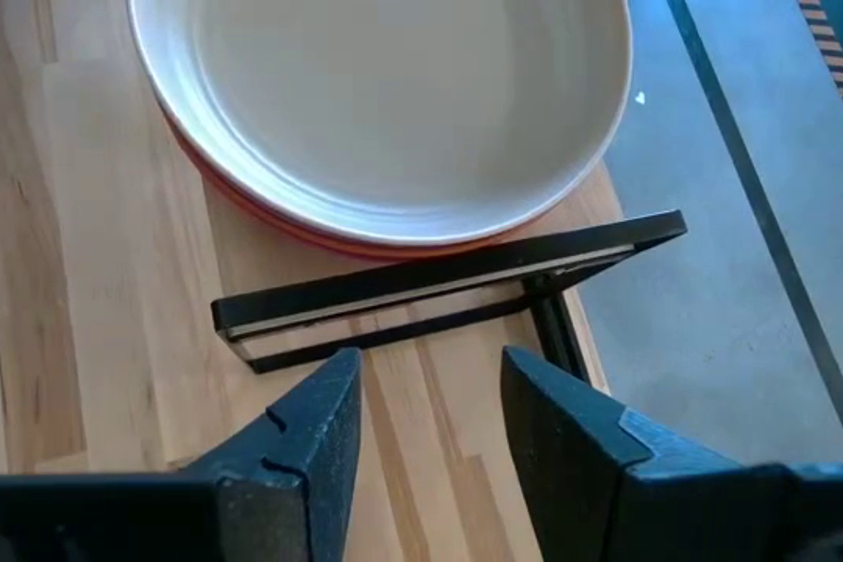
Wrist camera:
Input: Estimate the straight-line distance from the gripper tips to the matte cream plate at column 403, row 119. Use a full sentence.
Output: Measured from the fingertips, the matte cream plate is 137 mm away.
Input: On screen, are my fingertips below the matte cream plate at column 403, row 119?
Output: Yes.
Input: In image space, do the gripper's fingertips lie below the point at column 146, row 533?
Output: No.
